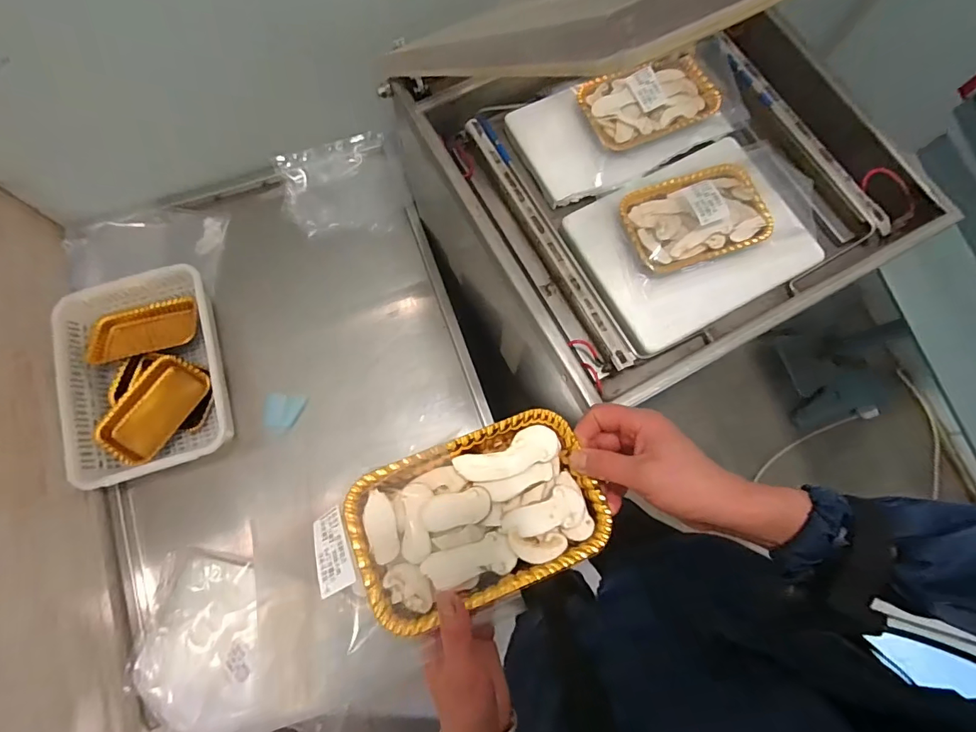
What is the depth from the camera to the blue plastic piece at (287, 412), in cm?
86.4
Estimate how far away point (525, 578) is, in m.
0.351
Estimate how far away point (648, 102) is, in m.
0.635
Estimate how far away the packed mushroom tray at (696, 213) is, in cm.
60.7
